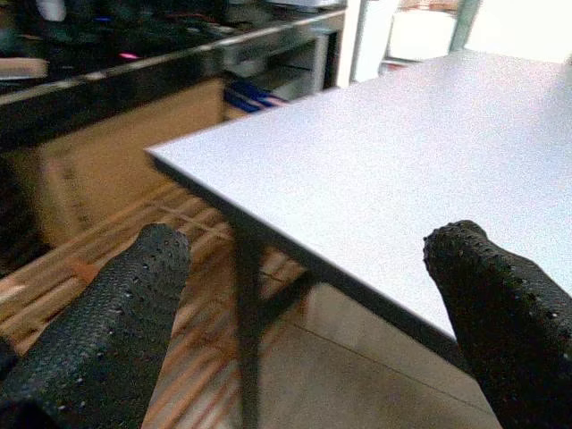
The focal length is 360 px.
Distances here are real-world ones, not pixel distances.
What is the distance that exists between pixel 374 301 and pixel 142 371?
0.157 m

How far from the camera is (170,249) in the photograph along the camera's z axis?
86 millimetres

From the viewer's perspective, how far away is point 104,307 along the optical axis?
62 mm

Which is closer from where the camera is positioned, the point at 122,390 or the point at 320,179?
the point at 122,390

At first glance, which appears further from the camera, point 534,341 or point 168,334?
point 168,334

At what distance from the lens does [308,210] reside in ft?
0.861

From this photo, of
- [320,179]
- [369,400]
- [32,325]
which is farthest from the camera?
[369,400]

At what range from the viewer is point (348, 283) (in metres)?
0.215

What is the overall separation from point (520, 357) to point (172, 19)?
925mm

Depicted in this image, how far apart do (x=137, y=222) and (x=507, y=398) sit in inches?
24.29

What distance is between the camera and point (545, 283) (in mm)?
68

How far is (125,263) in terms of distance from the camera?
0.073 metres

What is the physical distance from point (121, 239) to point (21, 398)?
23.04 inches

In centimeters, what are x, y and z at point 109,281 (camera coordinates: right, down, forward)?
(-3.4, 1.3, 6.8)

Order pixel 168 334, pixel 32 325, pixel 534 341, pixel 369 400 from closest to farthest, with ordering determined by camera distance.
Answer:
1. pixel 534 341
2. pixel 168 334
3. pixel 32 325
4. pixel 369 400

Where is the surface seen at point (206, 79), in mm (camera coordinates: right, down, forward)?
(-186, -294, 811)

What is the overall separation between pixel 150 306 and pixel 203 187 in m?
0.220

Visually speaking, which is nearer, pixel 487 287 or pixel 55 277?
pixel 487 287

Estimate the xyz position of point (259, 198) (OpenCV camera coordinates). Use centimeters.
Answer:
(-2.2, -0.9, 27.3)

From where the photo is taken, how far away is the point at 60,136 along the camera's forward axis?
51.7 centimetres

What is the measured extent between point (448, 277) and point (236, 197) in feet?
0.652

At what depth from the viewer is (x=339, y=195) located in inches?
11.06

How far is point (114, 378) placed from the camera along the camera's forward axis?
0.061 m
